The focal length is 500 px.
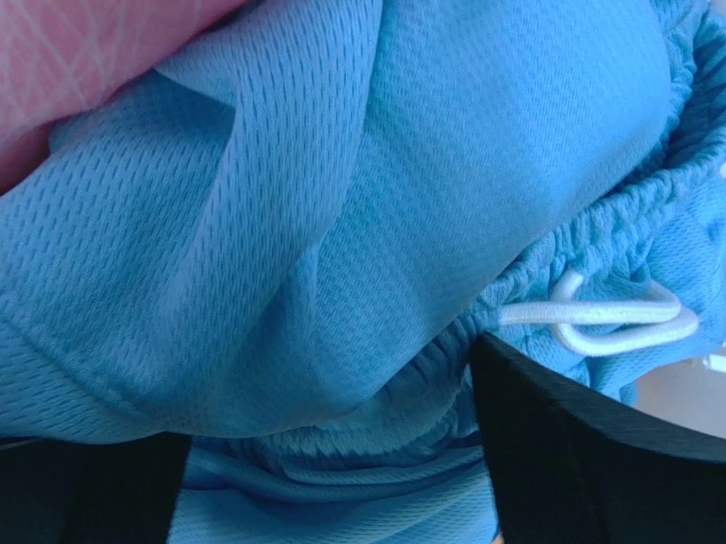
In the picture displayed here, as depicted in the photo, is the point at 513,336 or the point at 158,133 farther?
the point at 513,336

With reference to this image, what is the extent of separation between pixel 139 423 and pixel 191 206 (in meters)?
0.036

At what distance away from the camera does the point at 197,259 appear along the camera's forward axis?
76mm

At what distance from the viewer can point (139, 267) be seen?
0.249 feet

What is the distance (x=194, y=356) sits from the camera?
77 mm

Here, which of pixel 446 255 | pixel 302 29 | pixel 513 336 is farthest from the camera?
pixel 513 336

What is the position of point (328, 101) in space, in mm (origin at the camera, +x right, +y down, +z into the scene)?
(-5, -26, 74)

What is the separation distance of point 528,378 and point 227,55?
0.084 m

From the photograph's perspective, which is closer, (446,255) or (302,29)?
(302,29)

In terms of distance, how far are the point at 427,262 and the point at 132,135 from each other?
2.15 inches

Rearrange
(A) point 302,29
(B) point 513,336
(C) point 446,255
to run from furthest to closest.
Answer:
(B) point 513,336, (C) point 446,255, (A) point 302,29

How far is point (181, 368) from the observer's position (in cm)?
7.7

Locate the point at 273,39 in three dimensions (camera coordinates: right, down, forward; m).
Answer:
(-0.013, -0.034, 0.072)

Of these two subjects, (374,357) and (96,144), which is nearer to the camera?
(96,144)

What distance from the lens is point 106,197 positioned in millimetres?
72

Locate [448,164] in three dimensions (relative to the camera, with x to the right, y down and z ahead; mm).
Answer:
(15, -19, 90)

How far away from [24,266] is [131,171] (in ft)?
0.067

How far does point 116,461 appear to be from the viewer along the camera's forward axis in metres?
0.088

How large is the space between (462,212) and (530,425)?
0.046 meters

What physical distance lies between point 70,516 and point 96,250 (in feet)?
0.134

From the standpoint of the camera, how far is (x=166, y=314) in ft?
0.251

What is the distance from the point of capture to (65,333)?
0.071m

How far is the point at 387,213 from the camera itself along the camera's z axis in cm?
9.1
